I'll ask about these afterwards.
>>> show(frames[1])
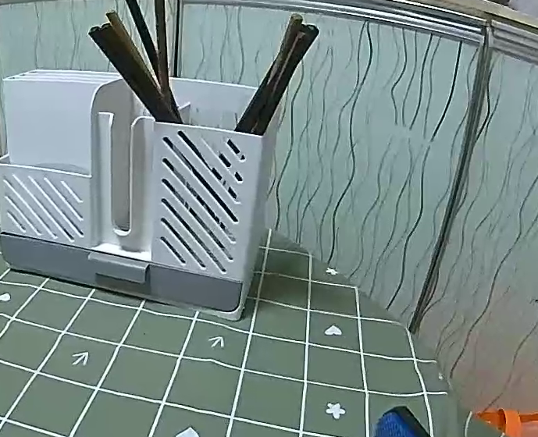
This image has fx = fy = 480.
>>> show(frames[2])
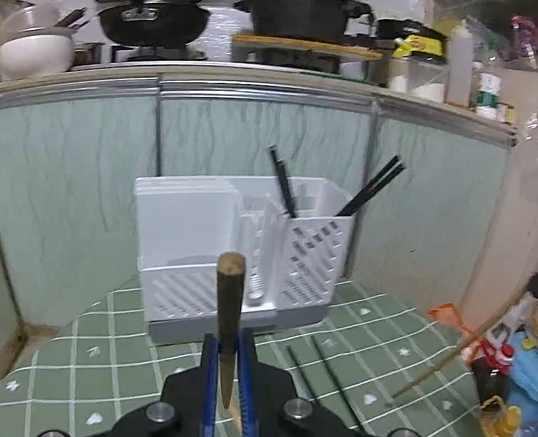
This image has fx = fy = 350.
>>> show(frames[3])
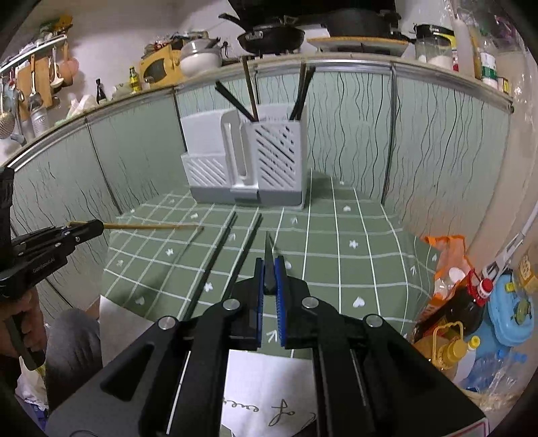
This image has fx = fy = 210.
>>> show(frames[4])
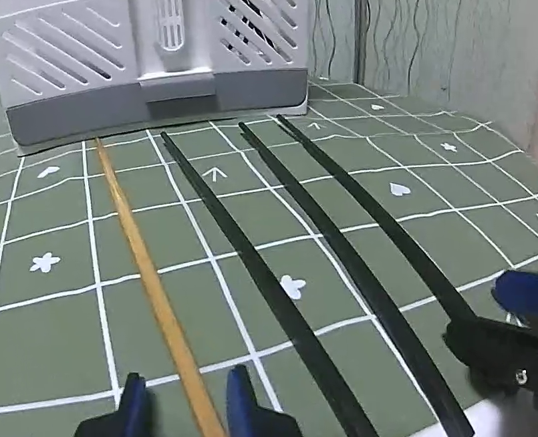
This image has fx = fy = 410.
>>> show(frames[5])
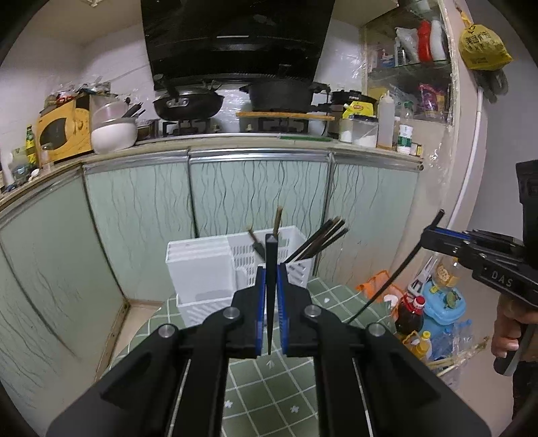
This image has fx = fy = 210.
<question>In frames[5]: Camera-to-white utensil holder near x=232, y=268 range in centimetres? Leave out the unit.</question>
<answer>31.1</answer>
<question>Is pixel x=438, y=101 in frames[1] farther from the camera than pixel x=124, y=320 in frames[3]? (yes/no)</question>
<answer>Yes</answer>
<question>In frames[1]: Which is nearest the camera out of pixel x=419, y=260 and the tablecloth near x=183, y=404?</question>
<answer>tablecloth near x=183, y=404</answer>
